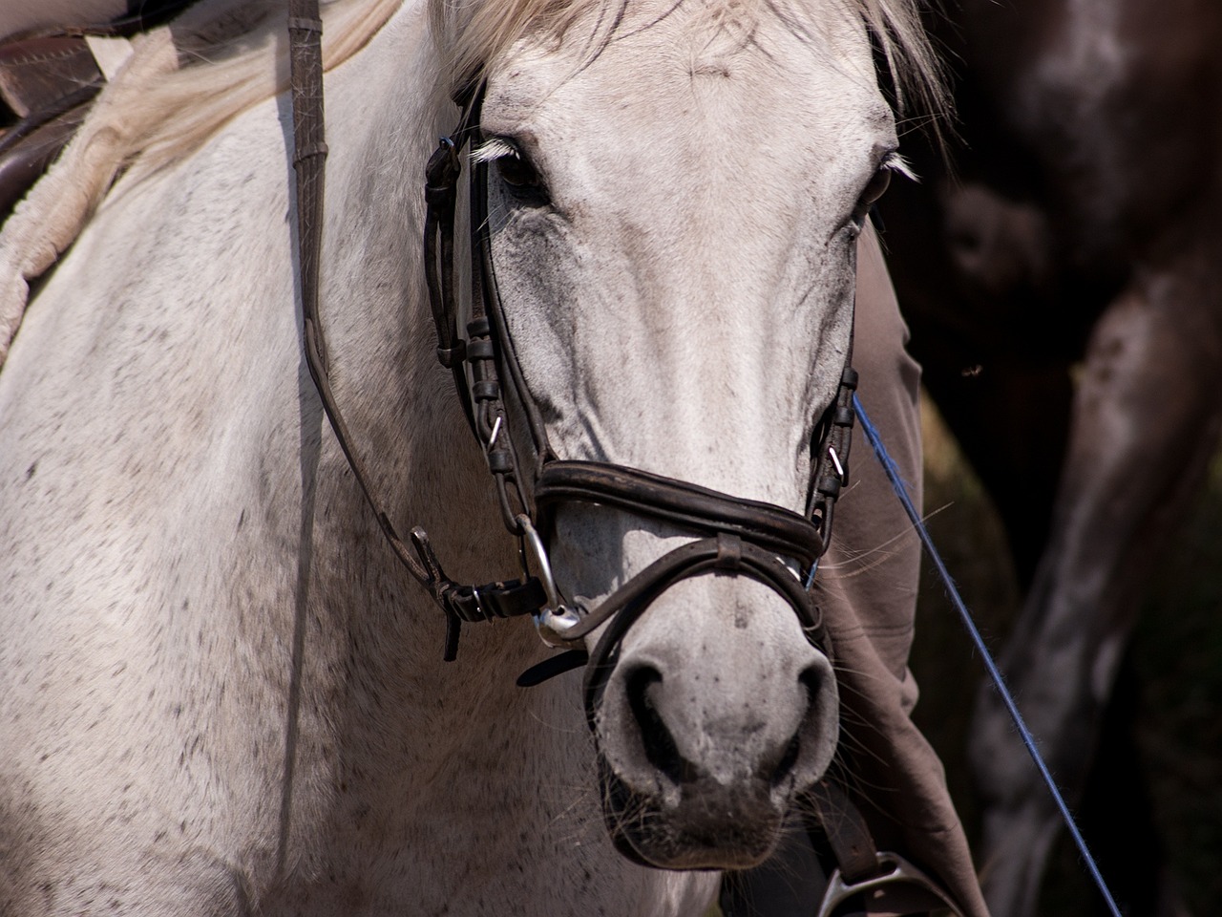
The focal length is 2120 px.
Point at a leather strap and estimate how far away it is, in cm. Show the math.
Pixel: (679, 505)
Endpoints: (541, 476), (820, 540)
Span in the image = √((820 − 541)² + (540 − 476)²) = 286 px
Physical span ≈ 14.0 cm
Distance = focal length × physical span ÷ span in the image = 2120 × 14.0 ÷ 286 = 103.8 cm
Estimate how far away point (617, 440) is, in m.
1.065
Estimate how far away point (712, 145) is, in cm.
106.4
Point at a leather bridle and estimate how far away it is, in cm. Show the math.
Pixel: (590, 479)
Endpoints: (424, 240), (825, 650)
Span in the image = √((825 − 424)² + (650 − 240)²) = 573 px
Physical span ≈ 30.0 cm
Distance = focal length × physical span ÷ span in the image = 2120 × 30.0 ÷ 573 = 111.0 cm
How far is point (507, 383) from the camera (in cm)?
113.4
